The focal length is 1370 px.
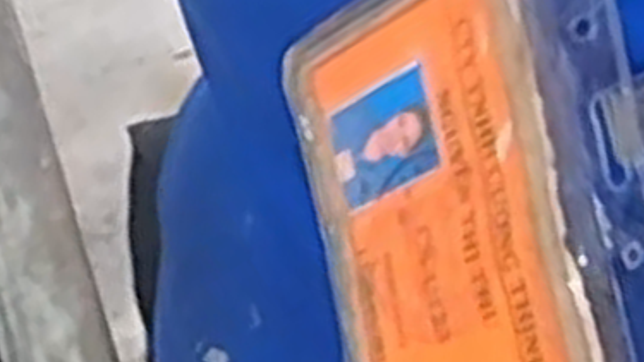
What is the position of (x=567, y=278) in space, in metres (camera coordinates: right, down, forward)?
(0.042, 0.017, 0.235)

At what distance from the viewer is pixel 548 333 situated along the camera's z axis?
0.237m

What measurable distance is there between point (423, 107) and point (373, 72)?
0.052ft

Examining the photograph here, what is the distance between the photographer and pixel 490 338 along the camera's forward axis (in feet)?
0.810

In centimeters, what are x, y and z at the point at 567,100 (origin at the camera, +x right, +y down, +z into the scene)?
(4.3, -1.4, 23.7)

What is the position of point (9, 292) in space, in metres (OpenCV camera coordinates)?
(-0.153, 0.055, 0.675)

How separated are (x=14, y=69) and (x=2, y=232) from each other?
0.103 m

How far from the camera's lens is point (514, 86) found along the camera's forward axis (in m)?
0.246

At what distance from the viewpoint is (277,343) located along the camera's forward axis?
1.183ft

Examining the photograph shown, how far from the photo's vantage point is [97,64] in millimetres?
1692

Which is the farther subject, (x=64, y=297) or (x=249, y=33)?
(x=64, y=297)

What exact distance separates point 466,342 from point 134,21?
4.861ft

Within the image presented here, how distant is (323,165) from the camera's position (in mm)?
288

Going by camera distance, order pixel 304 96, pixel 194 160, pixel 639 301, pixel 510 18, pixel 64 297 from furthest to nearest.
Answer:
pixel 64 297, pixel 194 160, pixel 304 96, pixel 510 18, pixel 639 301

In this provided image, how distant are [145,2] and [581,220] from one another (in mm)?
1494

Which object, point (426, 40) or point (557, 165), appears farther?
point (426, 40)

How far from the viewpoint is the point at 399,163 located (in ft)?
0.889

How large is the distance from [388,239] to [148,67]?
1.411 m

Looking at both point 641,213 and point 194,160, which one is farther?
point 194,160

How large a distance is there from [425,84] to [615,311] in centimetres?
6.3

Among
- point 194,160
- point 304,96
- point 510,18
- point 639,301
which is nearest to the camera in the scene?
point 639,301

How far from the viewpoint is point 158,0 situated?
1669mm

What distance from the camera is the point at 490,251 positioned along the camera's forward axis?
249 millimetres
